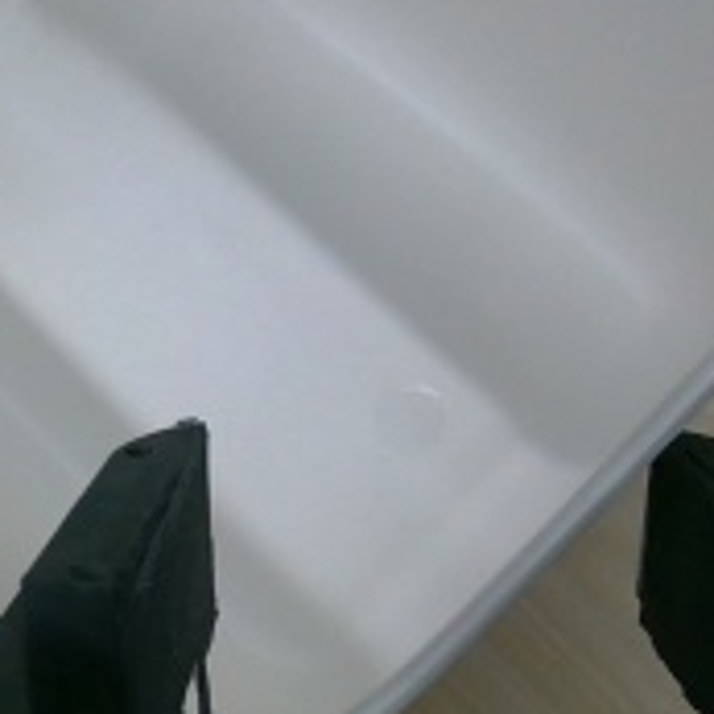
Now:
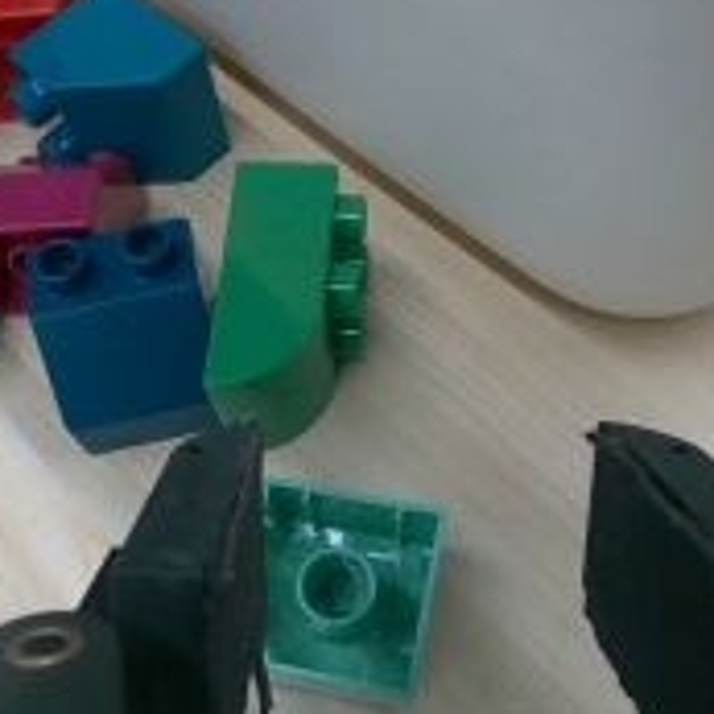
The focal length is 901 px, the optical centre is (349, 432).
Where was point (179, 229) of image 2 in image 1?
out of view
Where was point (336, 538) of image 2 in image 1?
out of view
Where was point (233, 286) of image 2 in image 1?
out of view
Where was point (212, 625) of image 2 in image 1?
on the gripper
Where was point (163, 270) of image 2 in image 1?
out of view
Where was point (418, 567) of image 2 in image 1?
out of view
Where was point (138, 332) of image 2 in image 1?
out of view
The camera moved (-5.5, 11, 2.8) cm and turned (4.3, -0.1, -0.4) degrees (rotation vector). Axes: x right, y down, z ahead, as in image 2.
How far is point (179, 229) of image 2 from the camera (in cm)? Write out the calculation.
In image 1: out of view, so can't triangulate
Depth ~ 16.8 cm
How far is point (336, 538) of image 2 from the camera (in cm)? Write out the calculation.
In image 1: out of view, so can't triangulate
Depth ~ 15.8 cm
